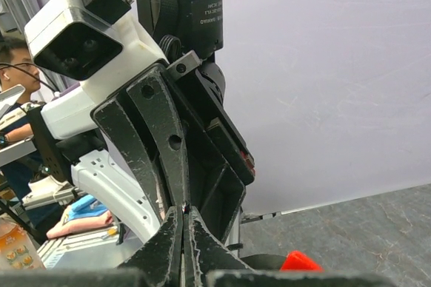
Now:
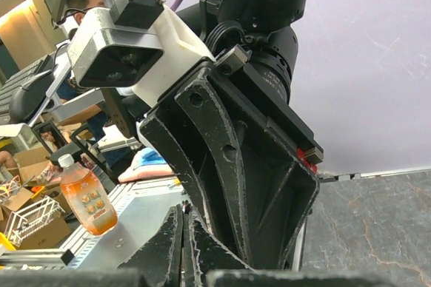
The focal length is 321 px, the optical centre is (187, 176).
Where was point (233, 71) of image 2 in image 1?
moved
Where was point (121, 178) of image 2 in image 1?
[50, 234]
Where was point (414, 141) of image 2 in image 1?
[319, 181]
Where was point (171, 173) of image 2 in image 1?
[104, 224]
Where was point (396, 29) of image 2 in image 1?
[294, 91]
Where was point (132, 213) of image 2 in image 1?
[64, 268]
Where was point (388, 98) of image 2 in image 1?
[295, 145]
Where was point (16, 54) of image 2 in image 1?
out of view
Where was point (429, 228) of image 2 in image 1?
[340, 252]
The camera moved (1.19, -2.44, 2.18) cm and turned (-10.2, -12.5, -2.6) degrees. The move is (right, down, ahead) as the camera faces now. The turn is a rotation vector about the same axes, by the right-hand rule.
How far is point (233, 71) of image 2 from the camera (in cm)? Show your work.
Match in image 1: it moved, so can't triangulate
Depth ~ 17.3 cm
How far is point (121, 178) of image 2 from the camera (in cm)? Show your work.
Match in image 1: (50, 234)
Lens distortion: small
Without the rotation = (50, 234) rotated by (10.2, 12.5, 2.6) degrees = (127, 170)
Shift in y = 170 - 178 = -8 px, too small to triangulate
Depth ~ 100.2 cm
